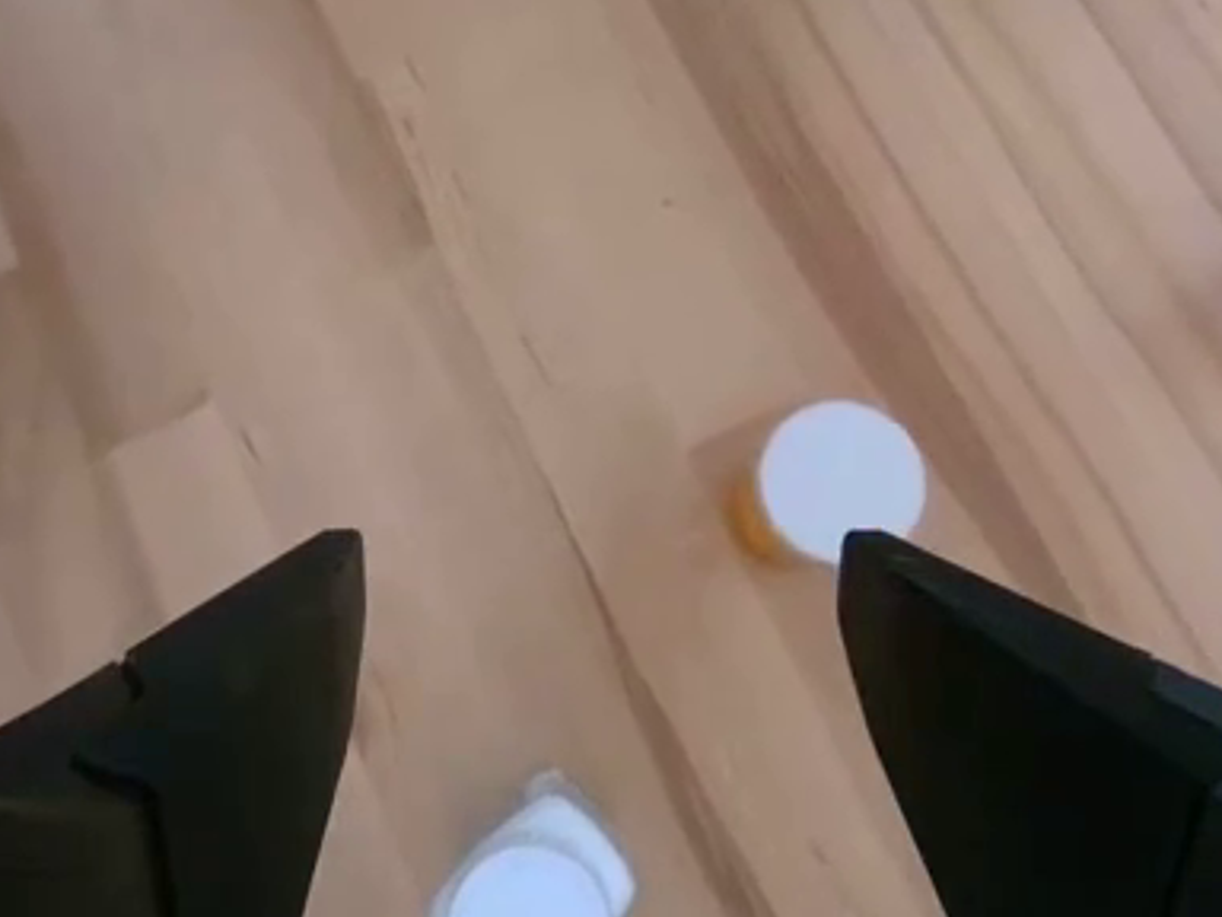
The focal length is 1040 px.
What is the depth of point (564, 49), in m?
0.39
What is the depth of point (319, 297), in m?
0.37
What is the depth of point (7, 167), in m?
0.39
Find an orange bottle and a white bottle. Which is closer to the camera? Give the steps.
Orange bottle: at (828, 488), depth ≈ 28.3 cm
White bottle: at (533, 899), depth ≈ 24.5 cm
Depths: 24.5 < 28.3
Closer to the camera: white bottle
